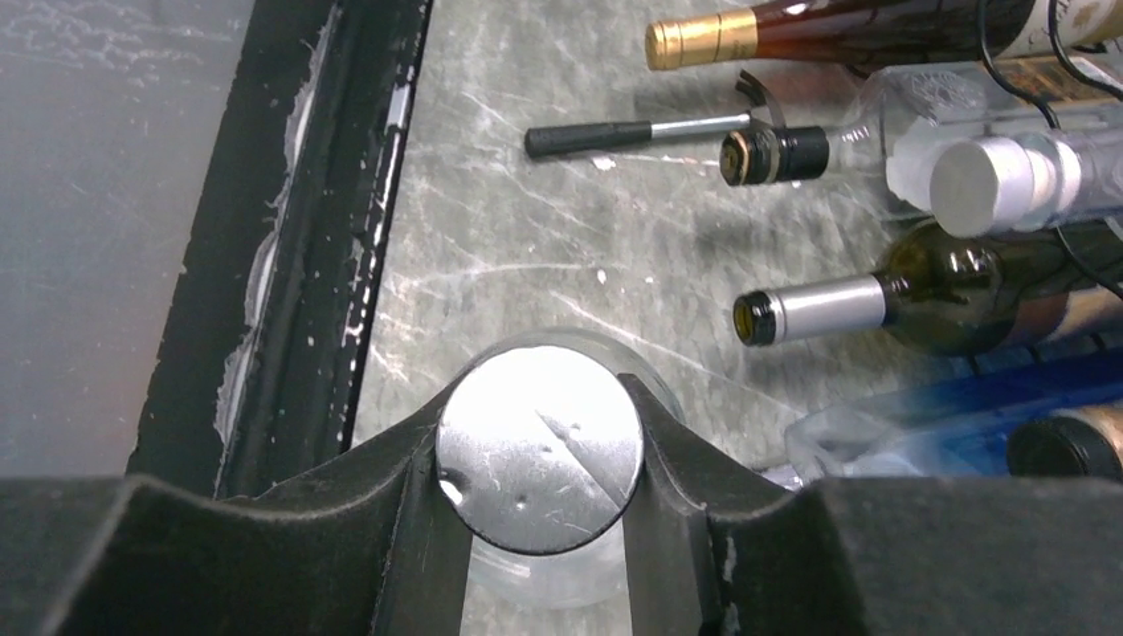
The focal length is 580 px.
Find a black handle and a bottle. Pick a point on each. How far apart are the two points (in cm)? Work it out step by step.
Black handle: at (555, 139), depth ≈ 36.5 cm
Bottle: at (964, 297), depth ≈ 27.8 cm
Offset in the image plane ≈ 22.6 cm
Depth offset = 36.5 - 27.8 = 8.7 cm
Distance = sqrt(offset in the image plane^2 + depth offset^2) = sqrt(22.6^2 + 8.7^2) = 24.2 cm
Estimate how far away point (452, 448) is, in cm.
9.8
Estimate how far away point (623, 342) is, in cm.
33.9
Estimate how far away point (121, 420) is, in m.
0.32
